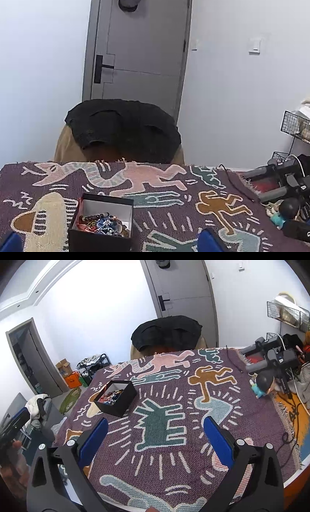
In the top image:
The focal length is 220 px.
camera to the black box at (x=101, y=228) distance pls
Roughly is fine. 33 cm.
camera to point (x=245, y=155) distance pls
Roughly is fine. 128 cm.
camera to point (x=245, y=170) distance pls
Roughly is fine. 90 cm.
